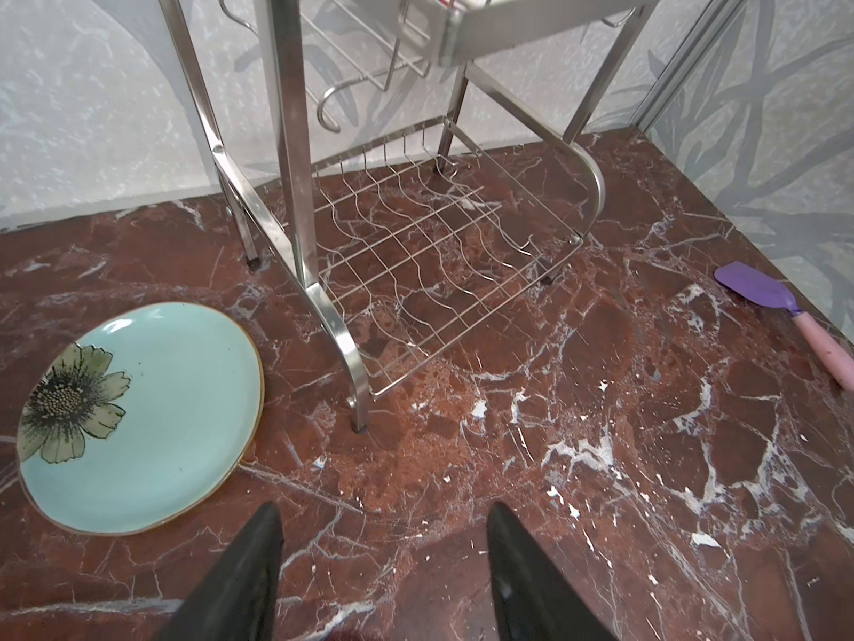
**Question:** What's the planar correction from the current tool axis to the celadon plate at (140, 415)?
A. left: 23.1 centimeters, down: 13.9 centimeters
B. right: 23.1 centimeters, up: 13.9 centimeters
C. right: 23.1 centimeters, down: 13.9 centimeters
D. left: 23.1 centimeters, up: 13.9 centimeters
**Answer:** A. left: 23.1 centimeters, down: 13.9 centimeters

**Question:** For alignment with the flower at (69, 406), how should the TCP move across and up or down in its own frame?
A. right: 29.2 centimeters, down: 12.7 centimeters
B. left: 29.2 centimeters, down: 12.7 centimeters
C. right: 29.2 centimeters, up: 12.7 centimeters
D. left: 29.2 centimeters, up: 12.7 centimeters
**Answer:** B. left: 29.2 centimeters, down: 12.7 centimeters

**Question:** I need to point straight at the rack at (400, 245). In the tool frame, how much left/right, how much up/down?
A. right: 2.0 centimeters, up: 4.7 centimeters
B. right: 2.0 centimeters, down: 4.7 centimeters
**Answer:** B. right: 2.0 centimeters, down: 4.7 centimeters

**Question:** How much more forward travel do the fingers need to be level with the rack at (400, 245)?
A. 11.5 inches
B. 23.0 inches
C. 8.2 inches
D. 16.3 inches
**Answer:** D. 16.3 inches

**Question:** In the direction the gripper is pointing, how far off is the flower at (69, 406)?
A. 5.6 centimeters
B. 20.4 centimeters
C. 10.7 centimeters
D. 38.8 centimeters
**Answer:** B. 20.4 centimeters

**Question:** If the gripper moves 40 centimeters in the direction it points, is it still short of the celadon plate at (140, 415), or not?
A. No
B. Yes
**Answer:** A. No

